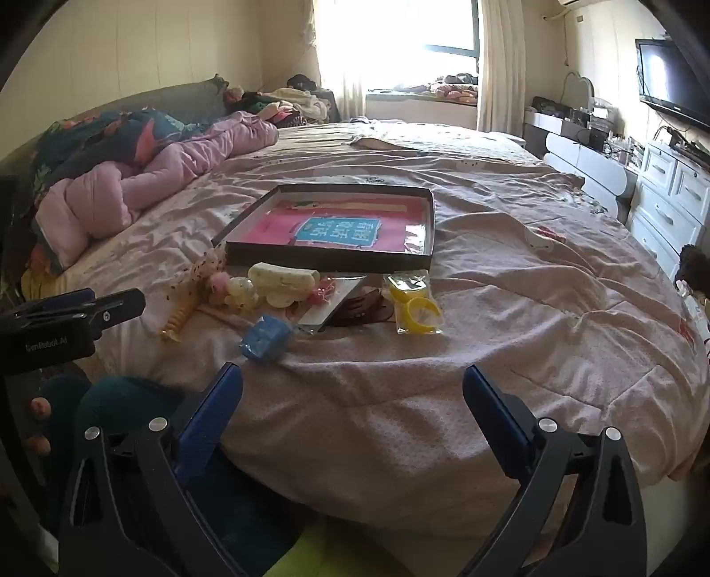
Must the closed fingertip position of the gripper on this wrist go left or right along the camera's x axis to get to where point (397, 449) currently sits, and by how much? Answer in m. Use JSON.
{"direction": "right", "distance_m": 0.032}

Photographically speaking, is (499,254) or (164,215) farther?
(164,215)

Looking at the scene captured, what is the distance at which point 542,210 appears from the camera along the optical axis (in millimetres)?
447

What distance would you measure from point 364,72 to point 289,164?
96.14 inches

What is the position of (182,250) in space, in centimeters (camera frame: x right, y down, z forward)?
(-29.3, -7.1, 40.3)

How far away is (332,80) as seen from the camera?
223.3 centimetres

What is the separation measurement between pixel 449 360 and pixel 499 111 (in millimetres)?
2924

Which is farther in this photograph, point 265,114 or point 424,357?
point 265,114

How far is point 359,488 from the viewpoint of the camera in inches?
6.36

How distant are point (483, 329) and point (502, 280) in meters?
0.084

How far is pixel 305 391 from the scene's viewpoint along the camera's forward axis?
209 mm

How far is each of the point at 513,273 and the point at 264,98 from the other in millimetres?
2425

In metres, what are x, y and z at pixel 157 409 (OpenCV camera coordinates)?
(-0.170, 0.103, 0.176)

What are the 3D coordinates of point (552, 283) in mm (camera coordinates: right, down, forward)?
(251, -10, 275)

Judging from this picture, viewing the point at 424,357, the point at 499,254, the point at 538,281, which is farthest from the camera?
the point at 499,254

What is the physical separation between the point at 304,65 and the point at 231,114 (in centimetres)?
192.6

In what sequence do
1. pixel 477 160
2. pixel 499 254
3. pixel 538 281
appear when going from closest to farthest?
pixel 538 281 < pixel 499 254 < pixel 477 160

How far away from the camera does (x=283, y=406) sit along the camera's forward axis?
0.666ft

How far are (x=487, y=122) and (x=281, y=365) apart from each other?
2.952 metres

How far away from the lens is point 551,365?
0.200 meters

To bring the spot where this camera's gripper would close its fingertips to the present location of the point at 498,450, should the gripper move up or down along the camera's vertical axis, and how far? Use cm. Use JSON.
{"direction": "down", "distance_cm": 1.9}

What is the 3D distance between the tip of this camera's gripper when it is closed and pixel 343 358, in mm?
103

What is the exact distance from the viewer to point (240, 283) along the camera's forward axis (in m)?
0.273

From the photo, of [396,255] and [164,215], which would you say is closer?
[396,255]

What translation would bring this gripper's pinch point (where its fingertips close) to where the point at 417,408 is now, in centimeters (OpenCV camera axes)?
(4.8, 5.1, 5.9)

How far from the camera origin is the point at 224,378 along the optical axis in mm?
96

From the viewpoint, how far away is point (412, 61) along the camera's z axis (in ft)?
7.079
